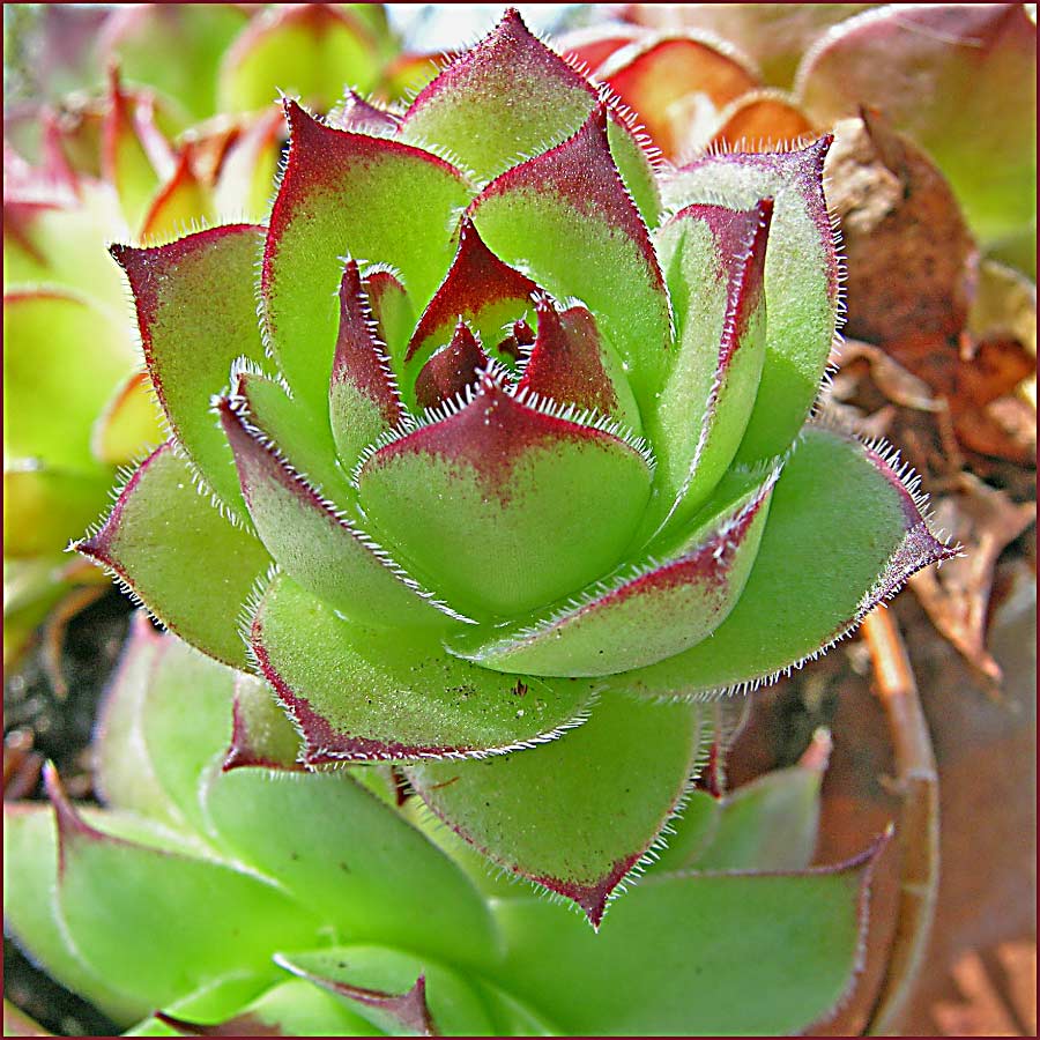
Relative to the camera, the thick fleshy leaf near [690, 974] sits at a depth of 4.8 inches.
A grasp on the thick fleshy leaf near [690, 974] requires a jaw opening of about 0.5 inches.
